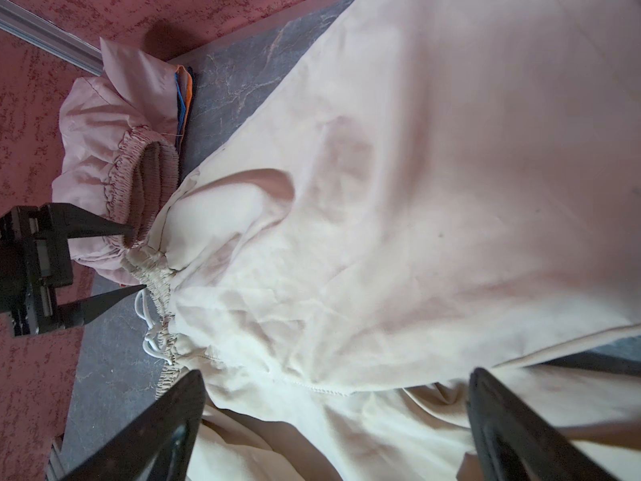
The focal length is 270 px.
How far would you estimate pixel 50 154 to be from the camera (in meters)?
0.533

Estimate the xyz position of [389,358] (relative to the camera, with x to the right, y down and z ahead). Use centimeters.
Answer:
(4.3, 6.8, 16.7)

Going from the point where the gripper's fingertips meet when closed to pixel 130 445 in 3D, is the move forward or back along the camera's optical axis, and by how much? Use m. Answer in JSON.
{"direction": "back", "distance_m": 0.029}

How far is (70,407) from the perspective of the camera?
56.3 cm

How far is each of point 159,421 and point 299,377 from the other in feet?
0.465

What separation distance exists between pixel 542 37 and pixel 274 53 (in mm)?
262

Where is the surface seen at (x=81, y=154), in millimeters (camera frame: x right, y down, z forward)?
(-330, -112, 385)

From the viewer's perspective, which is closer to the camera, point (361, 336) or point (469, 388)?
point (469, 388)

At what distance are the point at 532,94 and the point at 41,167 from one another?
75.4 centimetres

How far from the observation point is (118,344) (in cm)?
47.1

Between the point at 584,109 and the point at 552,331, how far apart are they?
0.397ft

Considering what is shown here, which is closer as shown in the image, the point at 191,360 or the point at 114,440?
the point at 114,440

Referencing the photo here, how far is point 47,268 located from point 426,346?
1.022ft

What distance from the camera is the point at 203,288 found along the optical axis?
0.252 metres

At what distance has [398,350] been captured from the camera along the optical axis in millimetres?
165

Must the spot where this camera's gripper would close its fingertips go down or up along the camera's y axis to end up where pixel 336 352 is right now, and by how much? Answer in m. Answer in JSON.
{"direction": "down", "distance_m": 0.024}

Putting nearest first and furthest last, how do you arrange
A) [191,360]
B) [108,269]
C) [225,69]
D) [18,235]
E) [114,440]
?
1. [114,440]
2. [18,235]
3. [191,360]
4. [225,69]
5. [108,269]

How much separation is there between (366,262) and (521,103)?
0.456 ft

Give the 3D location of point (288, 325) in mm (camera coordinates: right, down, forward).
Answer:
(-25, 62, 215)

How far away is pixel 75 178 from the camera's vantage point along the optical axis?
37.5 cm

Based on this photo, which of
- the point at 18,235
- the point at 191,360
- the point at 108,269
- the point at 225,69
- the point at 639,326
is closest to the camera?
the point at 639,326

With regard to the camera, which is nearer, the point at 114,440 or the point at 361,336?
the point at 114,440

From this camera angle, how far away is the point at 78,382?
0.556 m

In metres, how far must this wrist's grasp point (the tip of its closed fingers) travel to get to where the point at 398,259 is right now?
0.106

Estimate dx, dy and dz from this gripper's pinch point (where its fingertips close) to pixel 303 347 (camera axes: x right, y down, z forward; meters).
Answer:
(-0.016, 0.026, 0.109)

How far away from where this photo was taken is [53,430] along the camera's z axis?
1.973 feet

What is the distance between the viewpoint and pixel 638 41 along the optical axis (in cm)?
13.8
